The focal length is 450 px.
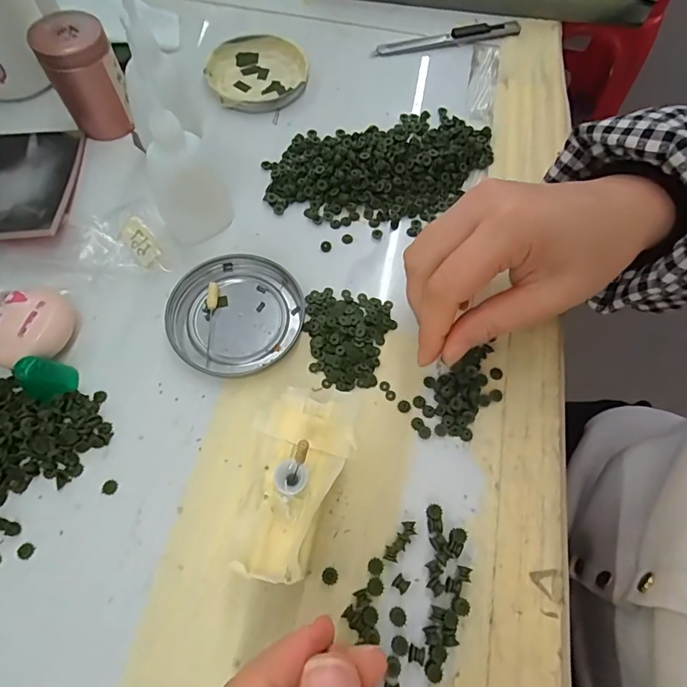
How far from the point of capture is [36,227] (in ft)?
0.91

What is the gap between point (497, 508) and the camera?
0.23 m

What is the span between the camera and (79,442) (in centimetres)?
23.6

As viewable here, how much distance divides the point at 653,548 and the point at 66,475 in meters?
0.30

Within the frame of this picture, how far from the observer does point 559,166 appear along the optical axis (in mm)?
254

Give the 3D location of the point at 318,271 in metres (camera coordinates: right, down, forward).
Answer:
(-0.016, -0.046, 0.289)

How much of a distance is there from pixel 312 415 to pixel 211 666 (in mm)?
120

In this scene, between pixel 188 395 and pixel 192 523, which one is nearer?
pixel 192 523

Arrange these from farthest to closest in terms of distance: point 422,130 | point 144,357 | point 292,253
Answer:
point 422,130, point 292,253, point 144,357

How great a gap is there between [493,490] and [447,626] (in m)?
0.07

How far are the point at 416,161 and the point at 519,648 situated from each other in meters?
0.29

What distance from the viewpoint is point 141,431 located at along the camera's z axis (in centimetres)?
24.4

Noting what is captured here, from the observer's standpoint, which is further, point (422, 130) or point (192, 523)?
point (422, 130)

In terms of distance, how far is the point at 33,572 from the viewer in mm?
216

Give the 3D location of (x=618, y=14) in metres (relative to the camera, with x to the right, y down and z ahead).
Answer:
(0.241, -0.288, 0.393)

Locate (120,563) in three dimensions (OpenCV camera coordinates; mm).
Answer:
(-109, 107, 219)

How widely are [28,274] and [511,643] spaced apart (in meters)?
0.34

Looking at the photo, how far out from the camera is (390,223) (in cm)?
30.6

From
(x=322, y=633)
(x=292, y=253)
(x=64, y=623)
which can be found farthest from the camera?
(x=292, y=253)

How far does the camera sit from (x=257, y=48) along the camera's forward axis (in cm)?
37.2

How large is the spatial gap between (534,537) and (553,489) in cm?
2.7

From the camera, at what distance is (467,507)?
234mm

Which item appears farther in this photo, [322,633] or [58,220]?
[58,220]
